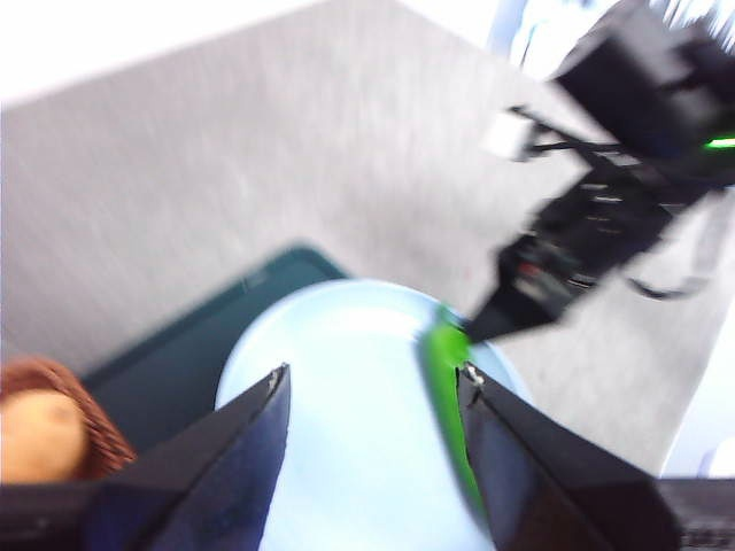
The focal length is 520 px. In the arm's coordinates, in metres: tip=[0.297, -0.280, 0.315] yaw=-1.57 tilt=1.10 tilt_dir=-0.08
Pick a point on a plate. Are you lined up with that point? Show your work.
Plate: pixel (365, 479)
Spot straight below the gripper: below the picture
Offset right in the picture ≈ 0.024 m
Offset up in the picture ≈ 0.064 m
Picture right, in the arm's axes = (cos(yaw), sin(yaw)) = (cos(-1.57), sin(-1.57)) = (0.001, -1.000)
Picture up, in the arm's axes = (-sin(yaw), cos(yaw)) = (1.000, 0.001)
Move = offset right × picture right + offset up × picture up = 0.024 × (0.001, -1.000) + 0.064 × (1.000, 0.001) = (0.064, -0.024) m
New position = tip + move = (0.297, -0.280) + (0.064, -0.024) = (0.361, -0.304) m
Length of the move = √(0.064² + (-0.024)²) = 0.068 m
Lined up (within 0.02 m)? 0.068 ≥ 0.02, so no
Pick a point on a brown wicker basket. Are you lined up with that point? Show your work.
Brown wicker basket: pixel (110, 452)
Spot straight below the gripper: below the picture
Offset right in the picture ≈ -0.136 m
Offset up in the picture ≈ 0.080 m
Picture right, in the arm's axes = (cos(yaw), sin(yaw)) = (cos(-1.57), sin(-1.57)) = (0.001, -1.000)
Picture up, in the arm's axes = (-sin(yaw), cos(yaw)) = (1.000, 0.001)
Move = offset right × picture right + offset up × picture up = -0.136 × (0.001, -1.000) + 0.080 × (1.000, 0.001) = (0.080, 0.136) m
New position = tip + move = (0.297, -0.280) + (0.080, 0.136) = (0.377, -0.144) m
Length of the move = √(0.080² + 0.136²) = 0.158 m
Lined up (within 0.02 m)? 0.158 ≥ 0.02, so no
